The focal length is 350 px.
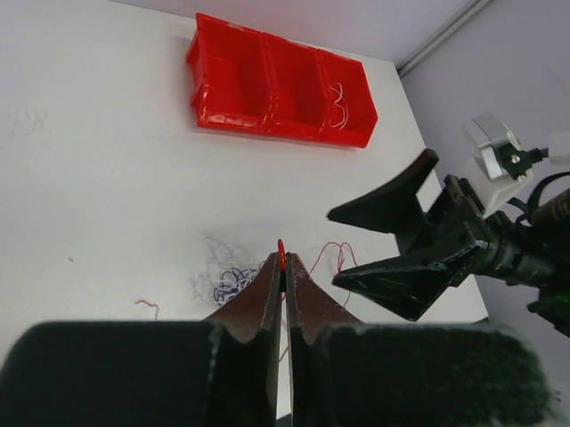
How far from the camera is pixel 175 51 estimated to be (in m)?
0.60

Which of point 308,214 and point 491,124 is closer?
point 491,124

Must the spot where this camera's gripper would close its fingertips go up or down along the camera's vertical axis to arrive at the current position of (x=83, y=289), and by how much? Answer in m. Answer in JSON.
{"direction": "down", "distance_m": 0.070}

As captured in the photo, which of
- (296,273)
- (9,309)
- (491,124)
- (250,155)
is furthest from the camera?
(250,155)

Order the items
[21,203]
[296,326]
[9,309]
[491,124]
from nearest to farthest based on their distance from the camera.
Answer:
[296,326] < [491,124] < [9,309] < [21,203]

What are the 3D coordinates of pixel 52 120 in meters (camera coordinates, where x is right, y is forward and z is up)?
(-0.319, 0.470, 0.134)

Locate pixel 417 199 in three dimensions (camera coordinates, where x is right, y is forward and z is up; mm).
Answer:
(134, 359, 20)

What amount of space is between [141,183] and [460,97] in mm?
777

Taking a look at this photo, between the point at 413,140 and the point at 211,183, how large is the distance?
56.6 centimetres

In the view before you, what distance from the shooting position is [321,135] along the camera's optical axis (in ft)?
2.18

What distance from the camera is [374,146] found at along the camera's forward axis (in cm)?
79.6

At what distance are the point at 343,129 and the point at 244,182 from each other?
28.3 centimetres

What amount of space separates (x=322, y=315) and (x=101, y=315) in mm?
431

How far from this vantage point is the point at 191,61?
0.59 m

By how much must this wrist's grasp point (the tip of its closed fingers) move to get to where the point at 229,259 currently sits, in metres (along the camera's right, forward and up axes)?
(-0.087, 0.385, -0.044)

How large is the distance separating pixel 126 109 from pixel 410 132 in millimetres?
664

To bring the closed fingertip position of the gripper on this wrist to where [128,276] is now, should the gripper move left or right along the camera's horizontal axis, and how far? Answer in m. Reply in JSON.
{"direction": "left", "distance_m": 0.206}

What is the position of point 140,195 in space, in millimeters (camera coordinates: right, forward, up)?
(-210, 496, 34)

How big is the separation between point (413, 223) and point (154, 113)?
42.6 cm

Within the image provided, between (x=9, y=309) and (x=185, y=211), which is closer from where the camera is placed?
(x=9, y=309)

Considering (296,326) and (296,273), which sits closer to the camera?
(296,326)

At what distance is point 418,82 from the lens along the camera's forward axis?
0.95m

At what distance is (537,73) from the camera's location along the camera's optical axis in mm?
723

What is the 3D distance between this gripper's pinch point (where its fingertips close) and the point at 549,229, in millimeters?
254

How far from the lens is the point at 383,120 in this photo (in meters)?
0.84

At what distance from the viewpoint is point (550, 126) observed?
2.343 feet

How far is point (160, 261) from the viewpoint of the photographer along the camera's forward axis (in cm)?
48.2
